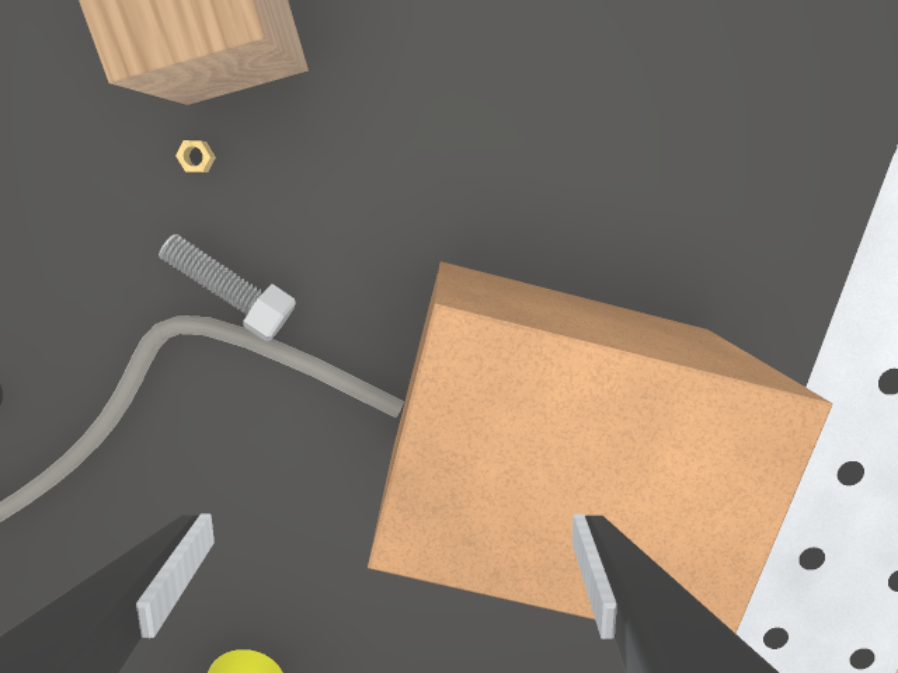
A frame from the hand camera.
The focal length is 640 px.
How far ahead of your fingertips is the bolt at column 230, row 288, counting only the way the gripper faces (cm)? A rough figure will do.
11
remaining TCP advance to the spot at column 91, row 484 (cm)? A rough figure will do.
12
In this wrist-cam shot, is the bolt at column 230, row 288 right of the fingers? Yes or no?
No.
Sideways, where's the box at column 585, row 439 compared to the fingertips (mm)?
right: 41
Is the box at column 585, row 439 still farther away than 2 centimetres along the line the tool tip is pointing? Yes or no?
Yes.
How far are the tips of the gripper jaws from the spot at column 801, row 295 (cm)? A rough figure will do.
18
